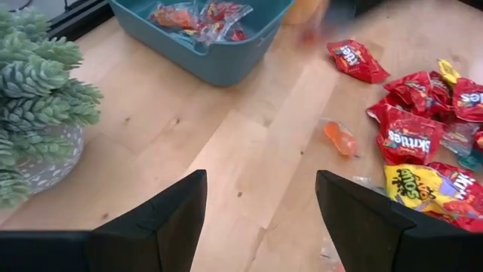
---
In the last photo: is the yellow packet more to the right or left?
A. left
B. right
B. right
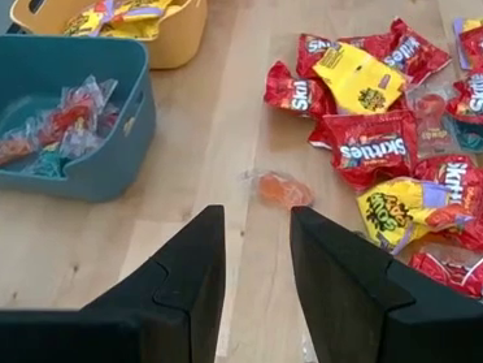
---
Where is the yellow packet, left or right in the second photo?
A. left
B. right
B. right
